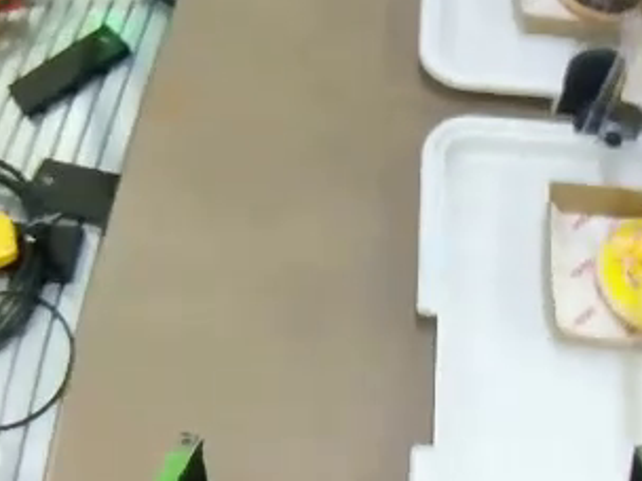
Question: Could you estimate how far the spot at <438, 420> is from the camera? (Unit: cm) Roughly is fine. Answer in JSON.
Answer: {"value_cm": 51}

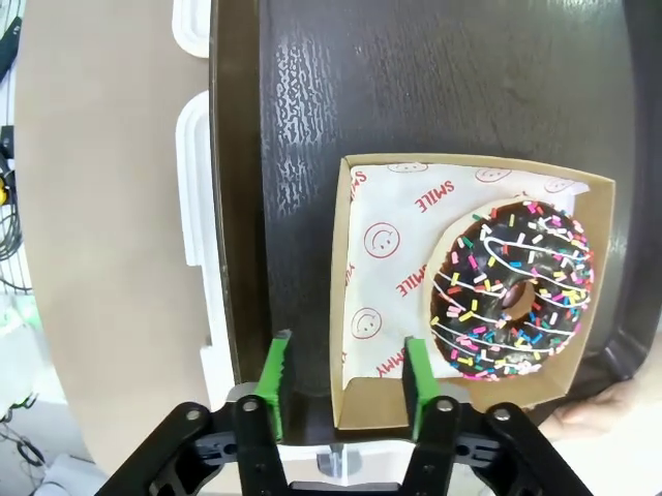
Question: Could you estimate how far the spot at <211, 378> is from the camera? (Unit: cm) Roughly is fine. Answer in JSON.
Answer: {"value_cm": 42}

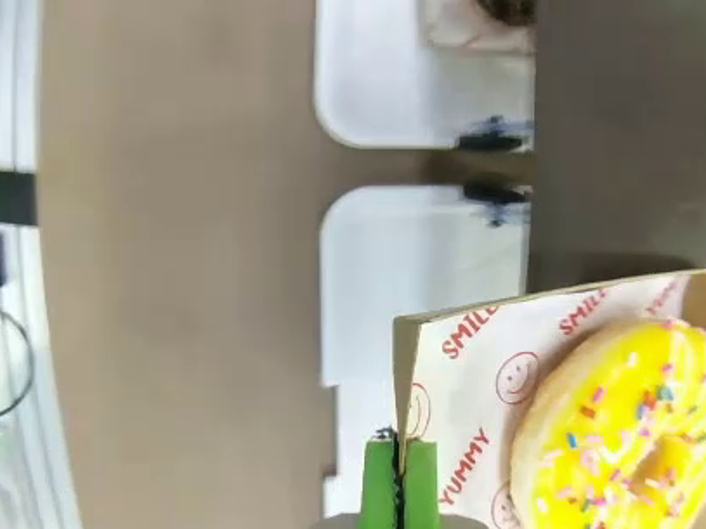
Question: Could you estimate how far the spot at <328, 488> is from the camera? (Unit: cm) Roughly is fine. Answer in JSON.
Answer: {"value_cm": 59}

